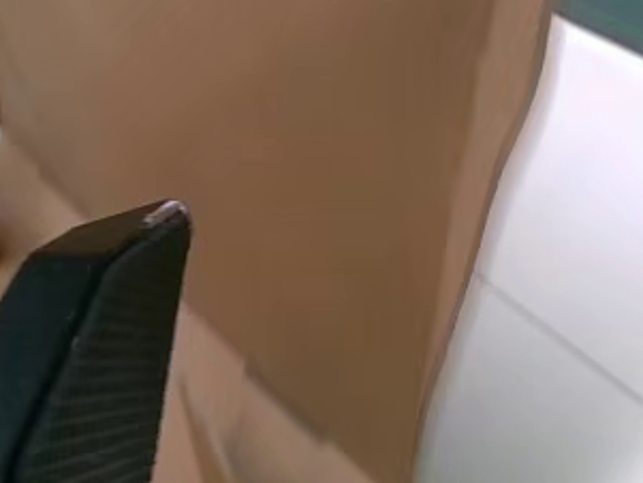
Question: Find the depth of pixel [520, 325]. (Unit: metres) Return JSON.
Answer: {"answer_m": 0.28}

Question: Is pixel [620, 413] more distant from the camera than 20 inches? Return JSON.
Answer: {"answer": false}

